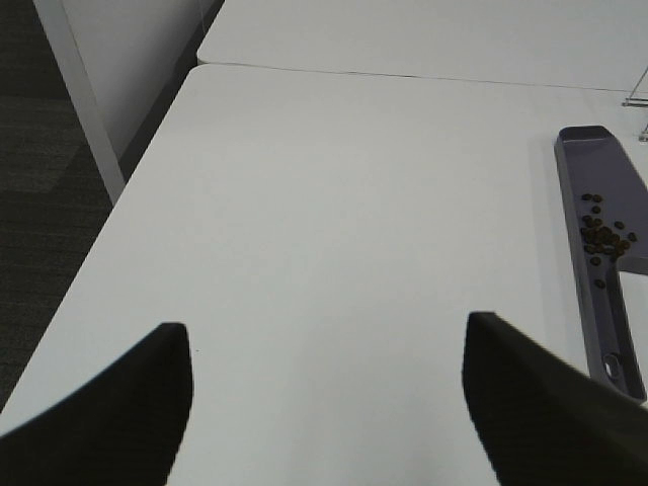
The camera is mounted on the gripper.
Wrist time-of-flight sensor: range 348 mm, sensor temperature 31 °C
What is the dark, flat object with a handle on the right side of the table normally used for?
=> Collecting swept-up debris
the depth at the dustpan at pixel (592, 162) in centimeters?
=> 56.4 centimetres.
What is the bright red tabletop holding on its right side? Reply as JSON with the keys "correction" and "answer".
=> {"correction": "The tabletop is white, not bright red.", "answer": "A dark dustpan with small brown pieces in it"}
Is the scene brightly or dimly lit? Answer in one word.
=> Brightly
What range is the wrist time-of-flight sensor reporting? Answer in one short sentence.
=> The wrist time-of-flight sensor reports a range of 348 mm.
